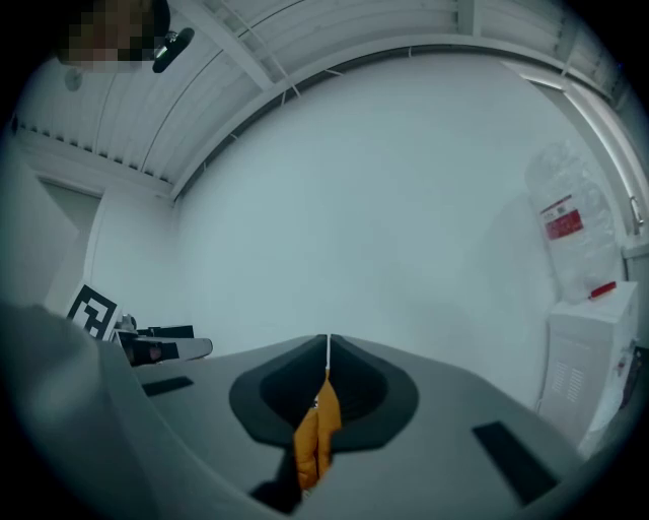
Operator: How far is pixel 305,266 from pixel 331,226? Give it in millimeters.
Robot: 195
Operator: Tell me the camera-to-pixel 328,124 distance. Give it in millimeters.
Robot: 713
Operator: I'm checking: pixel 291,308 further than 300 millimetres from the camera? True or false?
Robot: true
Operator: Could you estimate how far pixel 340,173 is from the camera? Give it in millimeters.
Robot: 634
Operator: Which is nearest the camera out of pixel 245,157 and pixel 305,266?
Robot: pixel 305,266
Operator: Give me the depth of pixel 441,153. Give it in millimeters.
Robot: 460
